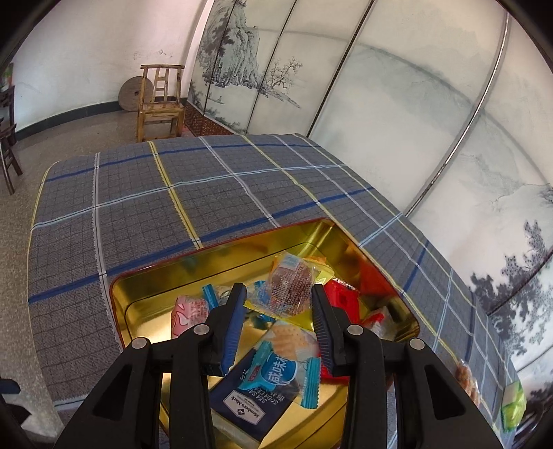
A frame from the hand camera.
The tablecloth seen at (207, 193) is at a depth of 11.0 inches.
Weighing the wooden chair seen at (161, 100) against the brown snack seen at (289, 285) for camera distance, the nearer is the brown snack.
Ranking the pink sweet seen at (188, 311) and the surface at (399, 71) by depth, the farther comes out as the surface at (399, 71).
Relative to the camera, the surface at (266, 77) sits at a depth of 36.3 inches.
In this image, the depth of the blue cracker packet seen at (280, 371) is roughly 4.7 inches.
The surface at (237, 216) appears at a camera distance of 10.7 inches.
